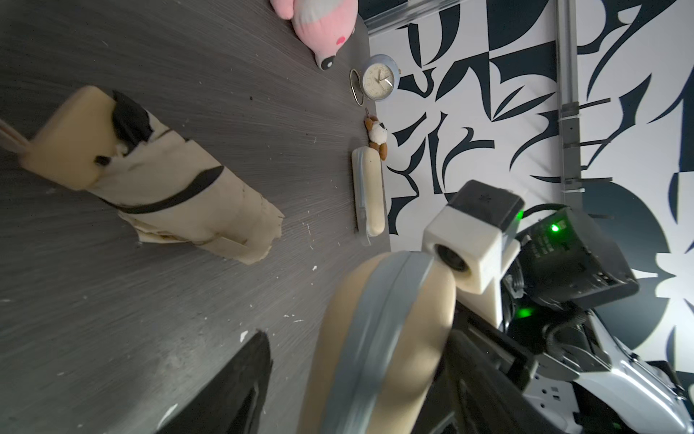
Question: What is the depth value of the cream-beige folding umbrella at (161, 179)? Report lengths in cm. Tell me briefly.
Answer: About 15.2 cm from the camera.

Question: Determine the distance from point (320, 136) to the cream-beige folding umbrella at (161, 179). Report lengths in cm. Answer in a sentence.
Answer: It comes to 29.3 cm.

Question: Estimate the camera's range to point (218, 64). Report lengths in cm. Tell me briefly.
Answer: Roughly 24.9 cm.

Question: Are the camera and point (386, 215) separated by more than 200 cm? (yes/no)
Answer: No.

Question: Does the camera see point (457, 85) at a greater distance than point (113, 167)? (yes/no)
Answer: Yes.

